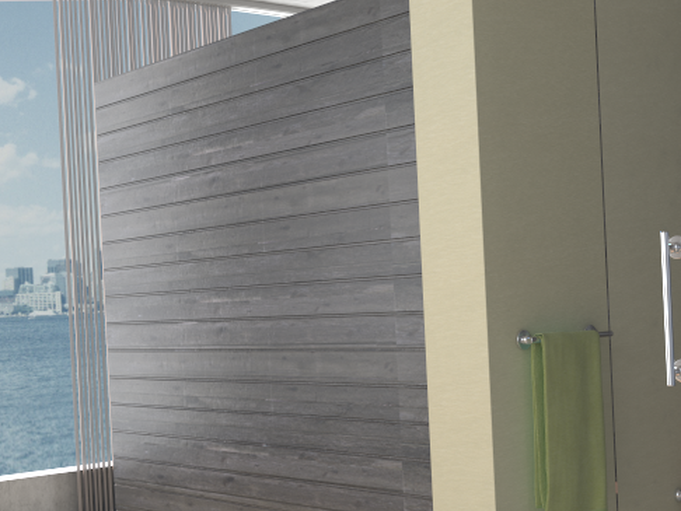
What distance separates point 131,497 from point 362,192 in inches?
82.9

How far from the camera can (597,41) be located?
2.60 m

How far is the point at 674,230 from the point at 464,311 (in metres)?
0.56

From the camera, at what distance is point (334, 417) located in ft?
15.0

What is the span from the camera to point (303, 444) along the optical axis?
4697 millimetres

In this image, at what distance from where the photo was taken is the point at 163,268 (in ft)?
17.8

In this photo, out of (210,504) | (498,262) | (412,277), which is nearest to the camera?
(498,262)

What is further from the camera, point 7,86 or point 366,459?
point 7,86

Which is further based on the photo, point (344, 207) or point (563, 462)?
point (344, 207)

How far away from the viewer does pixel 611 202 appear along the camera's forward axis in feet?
8.43

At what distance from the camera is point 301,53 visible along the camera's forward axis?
184 inches

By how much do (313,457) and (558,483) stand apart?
6.36ft

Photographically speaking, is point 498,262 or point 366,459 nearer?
point 498,262

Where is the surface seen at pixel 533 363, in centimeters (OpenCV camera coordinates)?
(44, 25, 284)

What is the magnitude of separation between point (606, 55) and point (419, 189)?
57 centimetres

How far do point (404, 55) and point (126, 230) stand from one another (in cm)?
191

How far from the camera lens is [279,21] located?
4.77 meters

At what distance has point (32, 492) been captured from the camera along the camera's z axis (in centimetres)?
608

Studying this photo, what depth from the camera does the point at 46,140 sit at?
34404 millimetres

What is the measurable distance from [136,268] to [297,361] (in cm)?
121

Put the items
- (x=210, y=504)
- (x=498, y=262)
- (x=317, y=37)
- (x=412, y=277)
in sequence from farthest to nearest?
(x=210, y=504), (x=317, y=37), (x=412, y=277), (x=498, y=262)

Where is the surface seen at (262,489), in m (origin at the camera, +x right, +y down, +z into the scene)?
(-0.31, 0.93, 4.90)

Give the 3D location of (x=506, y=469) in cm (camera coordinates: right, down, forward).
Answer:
(38, 49, 281)
